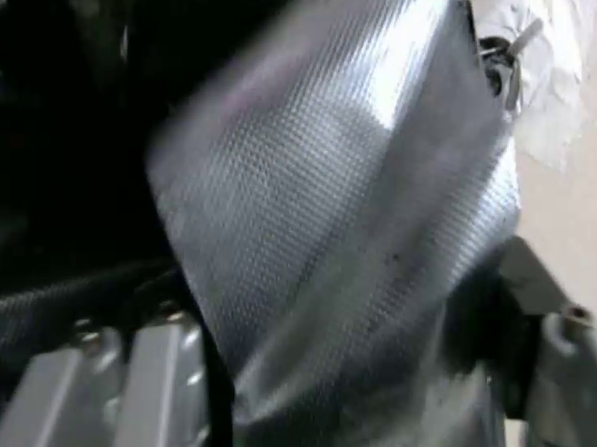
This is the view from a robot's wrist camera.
Find the depth of pixel column 532, row 11. No need to be exact.
Answer: About 26 centimeters
distance from camera to the taped hook near column 510, row 60? No need to be exact.
Answer: About 26 centimeters
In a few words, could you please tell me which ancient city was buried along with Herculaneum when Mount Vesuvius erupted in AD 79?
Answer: The city of Pompeii.
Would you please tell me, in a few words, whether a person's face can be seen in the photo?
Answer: No, there isn't one.
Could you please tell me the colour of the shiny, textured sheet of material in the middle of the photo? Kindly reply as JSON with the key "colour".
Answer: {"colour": "black"}
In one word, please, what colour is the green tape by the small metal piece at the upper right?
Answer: White
